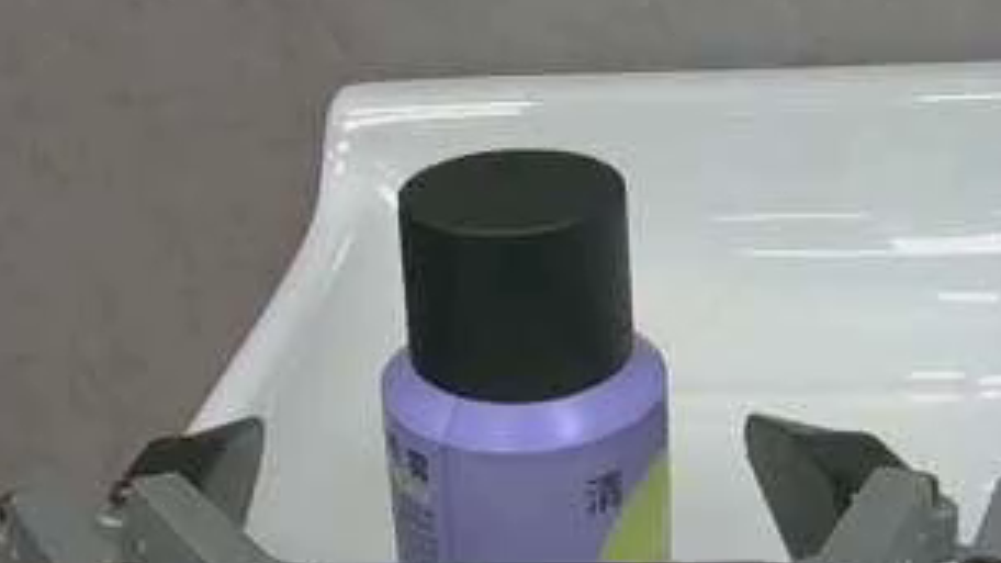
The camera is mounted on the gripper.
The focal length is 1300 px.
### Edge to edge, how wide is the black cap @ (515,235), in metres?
Probably around 0.031 metres.

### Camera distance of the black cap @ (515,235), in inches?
Roughly 6.9 inches from the viewpoint.

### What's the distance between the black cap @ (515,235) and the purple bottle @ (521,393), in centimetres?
About 2.2 centimetres, straight-line.

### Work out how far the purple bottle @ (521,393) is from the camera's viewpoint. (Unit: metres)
It's roughly 0.179 metres from the lens.

